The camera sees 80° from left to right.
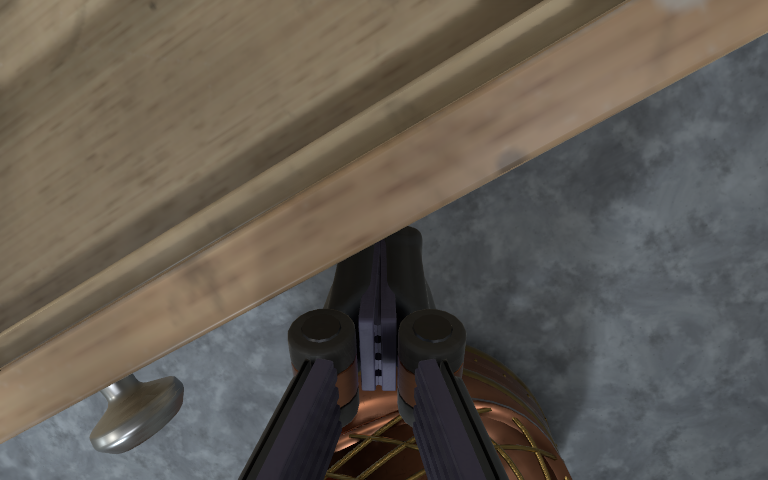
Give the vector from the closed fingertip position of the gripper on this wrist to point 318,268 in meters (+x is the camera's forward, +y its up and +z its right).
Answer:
(-0.044, 0.007, -0.012)

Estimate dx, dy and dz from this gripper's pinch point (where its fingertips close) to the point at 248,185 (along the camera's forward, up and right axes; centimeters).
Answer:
(-2.2, 2.6, -3.3)

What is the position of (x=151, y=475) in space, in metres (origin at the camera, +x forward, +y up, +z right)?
(1.141, -0.586, -0.579)

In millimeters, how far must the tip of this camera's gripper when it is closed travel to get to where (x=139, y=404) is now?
100

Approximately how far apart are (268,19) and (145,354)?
0.429 feet

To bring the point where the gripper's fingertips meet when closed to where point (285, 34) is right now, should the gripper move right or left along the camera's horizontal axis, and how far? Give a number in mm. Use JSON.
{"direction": "left", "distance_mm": 36}

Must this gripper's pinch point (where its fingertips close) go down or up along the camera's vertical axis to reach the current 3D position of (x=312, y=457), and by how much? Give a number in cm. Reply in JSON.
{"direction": "down", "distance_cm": 2.8}

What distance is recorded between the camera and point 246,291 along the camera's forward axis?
3.72 inches

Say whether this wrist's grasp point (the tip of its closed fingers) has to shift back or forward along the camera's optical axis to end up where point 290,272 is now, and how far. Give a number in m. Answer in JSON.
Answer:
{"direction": "back", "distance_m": 0.043}

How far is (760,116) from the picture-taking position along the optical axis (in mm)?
800

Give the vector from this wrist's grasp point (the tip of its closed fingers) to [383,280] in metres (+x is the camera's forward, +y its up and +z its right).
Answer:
(-0.019, 0.002, 0.001)

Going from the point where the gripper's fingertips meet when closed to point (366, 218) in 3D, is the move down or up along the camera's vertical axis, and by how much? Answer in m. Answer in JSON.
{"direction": "up", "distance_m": 0.017}

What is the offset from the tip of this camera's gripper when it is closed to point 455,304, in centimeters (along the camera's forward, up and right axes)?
(81.0, -12.0, 14.8)

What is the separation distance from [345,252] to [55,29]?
0.176m

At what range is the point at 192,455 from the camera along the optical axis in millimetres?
1113

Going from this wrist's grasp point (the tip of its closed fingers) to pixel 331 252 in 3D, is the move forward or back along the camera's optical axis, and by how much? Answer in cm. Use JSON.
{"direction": "back", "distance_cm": 4.5}

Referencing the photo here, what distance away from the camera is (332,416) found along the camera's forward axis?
0.097 metres

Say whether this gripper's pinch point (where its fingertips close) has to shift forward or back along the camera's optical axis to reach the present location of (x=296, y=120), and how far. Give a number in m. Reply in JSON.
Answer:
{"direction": "forward", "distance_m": 0.046}

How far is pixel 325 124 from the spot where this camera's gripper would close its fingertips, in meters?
0.077

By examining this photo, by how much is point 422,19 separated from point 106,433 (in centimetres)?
18.3
